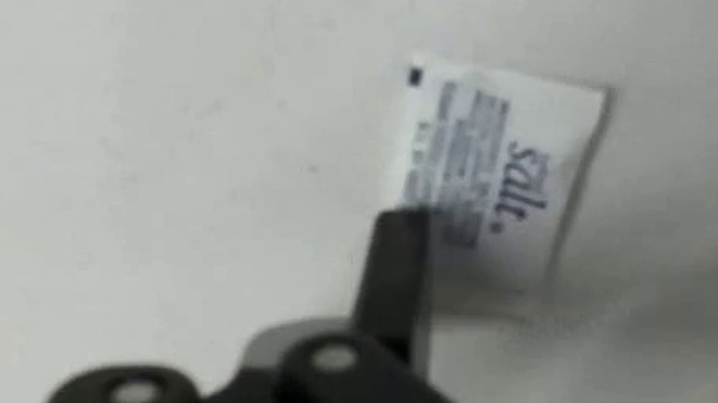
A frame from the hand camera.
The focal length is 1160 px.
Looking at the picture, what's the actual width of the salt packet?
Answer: 1.0 in
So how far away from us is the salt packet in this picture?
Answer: 6.1 in
